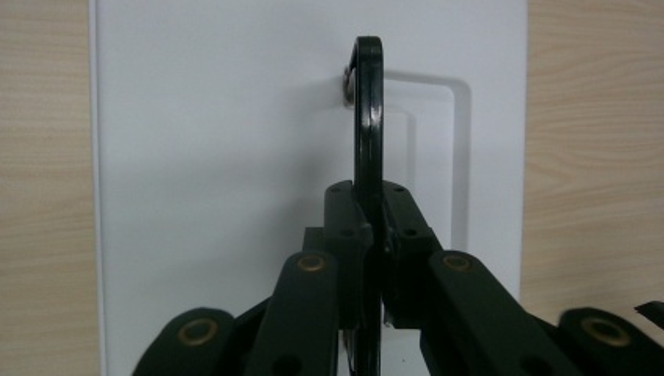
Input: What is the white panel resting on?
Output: The white panel is on a light wood-grain surface.
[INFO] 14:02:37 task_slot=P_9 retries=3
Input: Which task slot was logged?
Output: P_9
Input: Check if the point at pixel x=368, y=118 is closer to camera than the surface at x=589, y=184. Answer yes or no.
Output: Yes
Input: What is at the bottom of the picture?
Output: It is a black robot gripper with brass-coloured pivots.
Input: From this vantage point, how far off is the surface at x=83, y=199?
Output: Approximately 23.7 cm
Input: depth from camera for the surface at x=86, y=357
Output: Approximately 24.9 cm
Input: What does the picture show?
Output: A black robot gripper holds a dark, glossy, rounded object above a white panel on a light wood-grain surface.
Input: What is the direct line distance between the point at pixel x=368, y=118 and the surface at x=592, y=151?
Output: Approximately 38.0 cm
